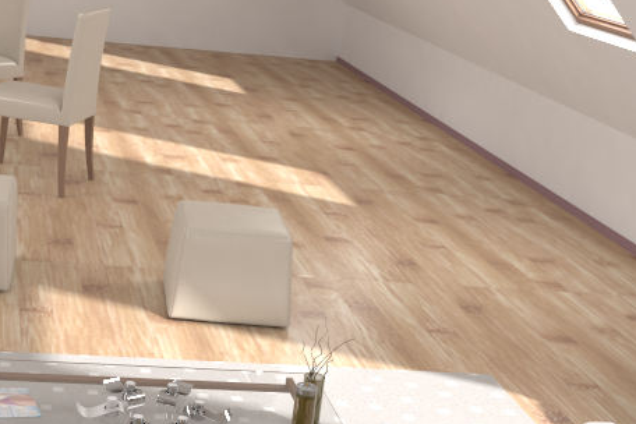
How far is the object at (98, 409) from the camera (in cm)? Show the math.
Endpoints: (77, 411), (125, 403)
Actual size ≈ 14.5 cm
Size in pixels = sqrt((125 - 77)^2 + (411 - 403)^2) = 49 px
Focal length ≈ 1240 px
Distance from the camera = focal length * actual size / size in pixels = 1240 * 14.5 / 49 = 366.9 cm
